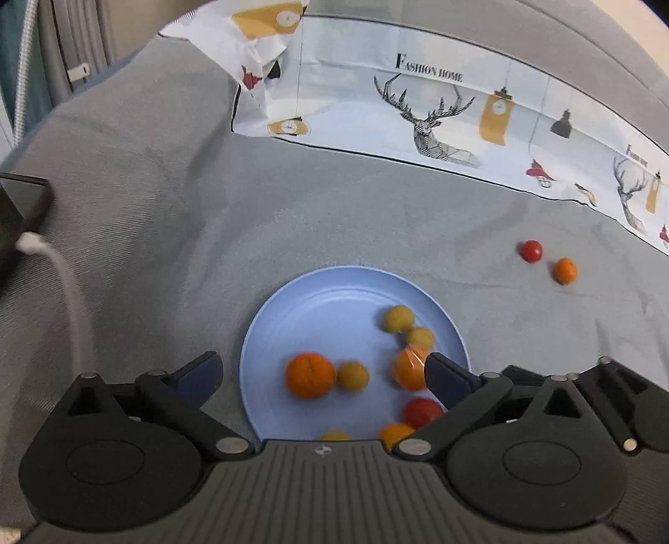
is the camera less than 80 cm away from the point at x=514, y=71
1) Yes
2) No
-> 1
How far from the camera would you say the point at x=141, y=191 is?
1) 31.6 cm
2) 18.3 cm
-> 2
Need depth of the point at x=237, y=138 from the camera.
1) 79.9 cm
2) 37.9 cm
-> 2
